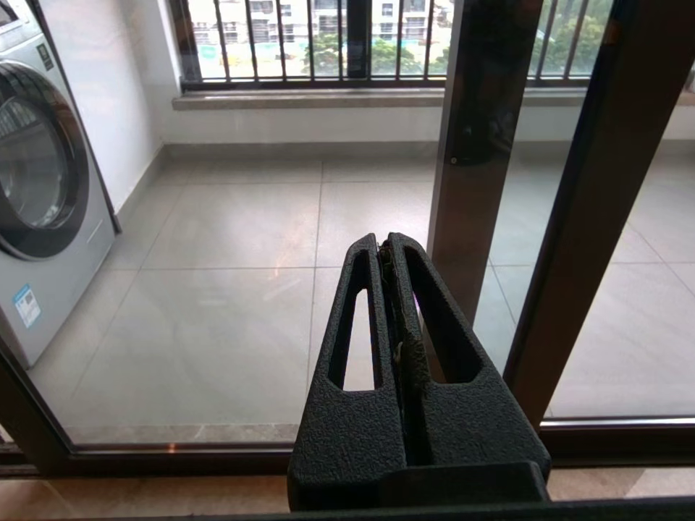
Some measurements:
I need the depth offset of pixel (156,498) relative to pixel (475,116), please.
a: 10.3 centimeters
b: 45.2 centimeters
c: 4.9 centimeters
d: 21.5 centimeters
b
I need the depth offset of pixel (248,471) relative to pixel (478,43), please.
a: 17.4 centimeters
b: 25.1 centimeters
c: 36.3 centimeters
d: 52.4 centimeters
d
how far is it pixel (478,43) to pixel (103,467)
a: 11.2 centimeters
b: 108.7 centimeters
c: 50.9 centimeters
d: 23.9 centimeters
b
What distance separates pixel (638,491) from the camera?
a: 28.2 centimeters
b: 51.2 centimeters
c: 167.9 centimeters
d: 92.7 centimeters
d
How far off is pixel (156,498) from pixel (248,471)?
a: 19.1 centimeters
b: 13.0 centimeters
c: 41.4 centimeters
d: 28.2 centimeters
a
For this image, determine the depth of pixel (103,467).
a: 100.9 centimeters
b: 33.2 centimeters
c: 57.9 centimeters
a
What distance separates pixel (680,471) from the camera?
a: 95.9 centimeters
b: 45.0 centimeters
a
